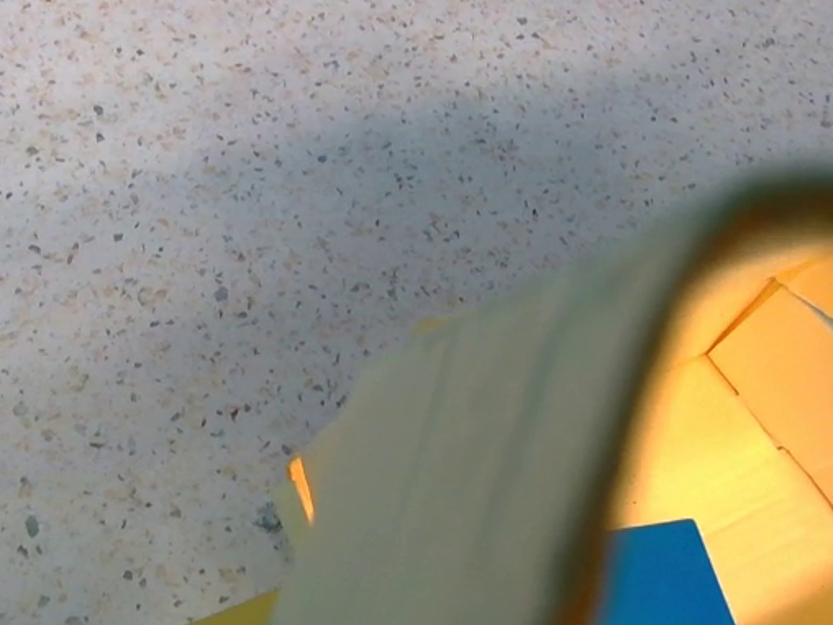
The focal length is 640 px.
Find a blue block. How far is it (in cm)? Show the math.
Position in the image: (663, 615)
Edge pixels: (599, 609), (720, 588)
Apparent span = √((720 - 599)² + (609 - 588)²) = 123 px
True span ≈ 2.9 cm
Distance = focal length × true span / apparent span = 640 × 2.9 / 123 = 15.1 cm
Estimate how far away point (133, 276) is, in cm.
20.1
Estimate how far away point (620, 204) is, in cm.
23.1
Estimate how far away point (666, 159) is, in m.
0.240
